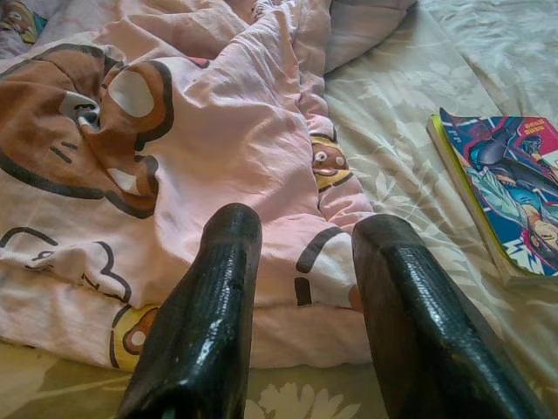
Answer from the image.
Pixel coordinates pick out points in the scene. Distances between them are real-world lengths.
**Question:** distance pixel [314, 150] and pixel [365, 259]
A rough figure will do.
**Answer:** 10 inches

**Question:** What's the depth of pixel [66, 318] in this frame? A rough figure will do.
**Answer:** 10 inches

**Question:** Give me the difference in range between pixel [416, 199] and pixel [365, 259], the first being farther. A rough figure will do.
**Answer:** 9 inches

